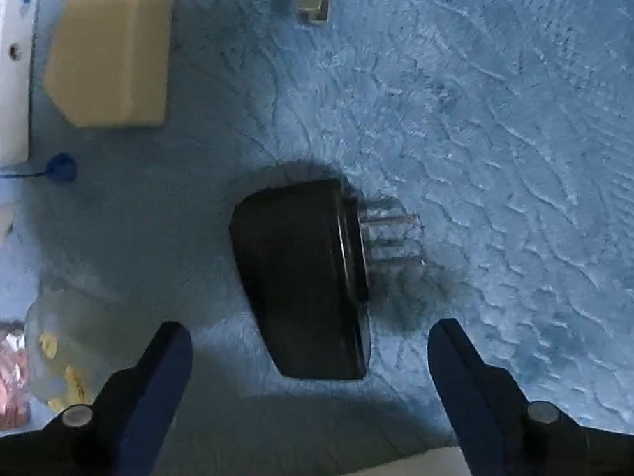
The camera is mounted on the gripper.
If you numbered the black plug adapter and the beige block at 117,43 from left to right, which would get number 1: the black plug adapter or the beige block at 117,43? -> The beige block.
If I exchange the positions of the black plug adapter and the beige block at 117,43, which way does the black plug adapter travel in this photo, right or left? -> Left.
